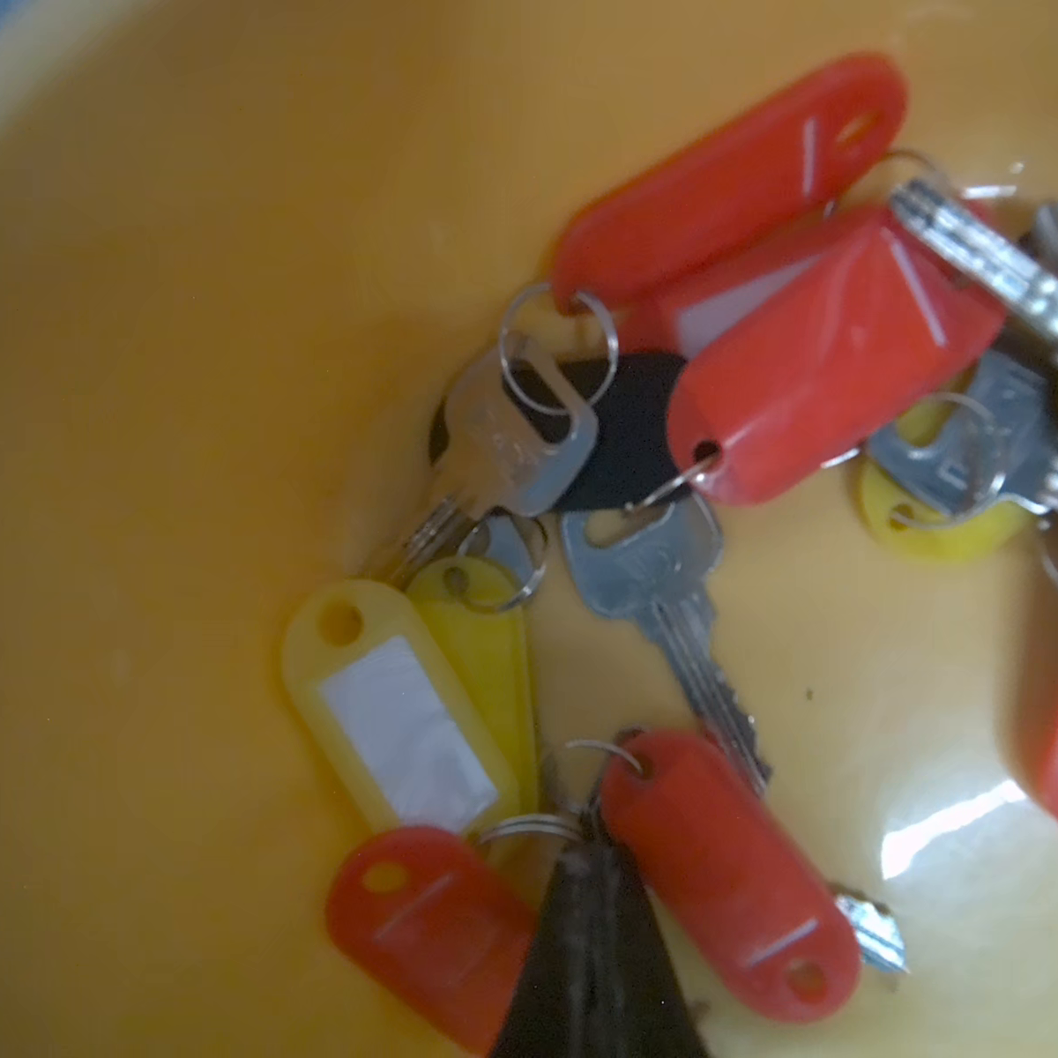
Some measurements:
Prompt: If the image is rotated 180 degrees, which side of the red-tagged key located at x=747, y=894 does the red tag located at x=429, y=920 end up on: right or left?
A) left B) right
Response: B

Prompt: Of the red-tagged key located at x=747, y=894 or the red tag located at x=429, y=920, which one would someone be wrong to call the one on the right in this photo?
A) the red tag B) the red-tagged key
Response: A

